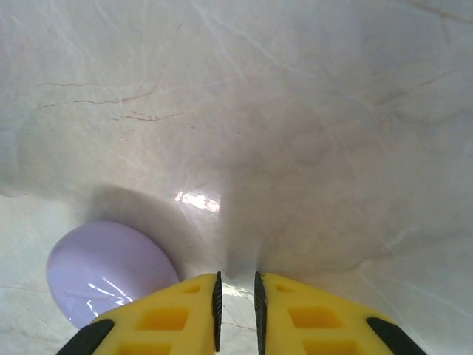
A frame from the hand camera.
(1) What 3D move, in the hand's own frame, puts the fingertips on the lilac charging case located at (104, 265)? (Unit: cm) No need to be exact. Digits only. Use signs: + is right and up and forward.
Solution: (-4, 1, 0)
